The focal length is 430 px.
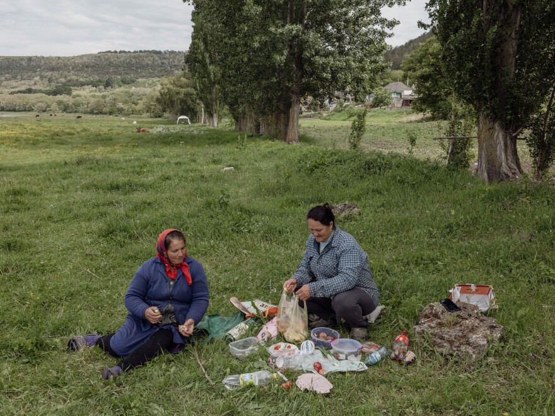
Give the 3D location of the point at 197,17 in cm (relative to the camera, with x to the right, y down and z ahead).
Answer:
(-608, -1453, 3253)

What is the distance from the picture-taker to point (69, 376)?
12.5ft

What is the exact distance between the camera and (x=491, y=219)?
7.13 m

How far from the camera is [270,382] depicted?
3650 mm

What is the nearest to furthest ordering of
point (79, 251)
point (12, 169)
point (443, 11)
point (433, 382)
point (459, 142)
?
1. point (433, 382)
2. point (79, 251)
3. point (443, 11)
4. point (459, 142)
5. point (12, 169)

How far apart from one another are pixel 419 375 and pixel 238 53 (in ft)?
68.0

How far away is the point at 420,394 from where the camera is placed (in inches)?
136

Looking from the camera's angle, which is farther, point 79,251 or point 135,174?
point 135,174

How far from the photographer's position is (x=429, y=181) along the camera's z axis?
30.8ft

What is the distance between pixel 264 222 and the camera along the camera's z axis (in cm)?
817

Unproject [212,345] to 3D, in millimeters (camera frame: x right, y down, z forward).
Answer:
(-657, 1381, 4301)

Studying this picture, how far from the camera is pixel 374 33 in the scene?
64.6 ft

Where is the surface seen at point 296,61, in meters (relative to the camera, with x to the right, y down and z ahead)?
(0.88, -6.90, 20.11)

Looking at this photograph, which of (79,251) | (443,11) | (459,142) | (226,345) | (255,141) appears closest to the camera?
(226,345)

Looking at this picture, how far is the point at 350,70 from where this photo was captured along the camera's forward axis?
756 inches

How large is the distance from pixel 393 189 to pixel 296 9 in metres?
13.9

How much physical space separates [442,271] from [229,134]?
25200 mm

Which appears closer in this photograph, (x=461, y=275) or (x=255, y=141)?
(x=461, y=275)

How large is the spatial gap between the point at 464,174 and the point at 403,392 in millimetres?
7049

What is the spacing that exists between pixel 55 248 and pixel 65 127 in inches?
1623

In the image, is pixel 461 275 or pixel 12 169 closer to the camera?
pixel 461 275

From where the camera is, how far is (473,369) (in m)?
3.72

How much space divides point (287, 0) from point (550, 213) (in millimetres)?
16296
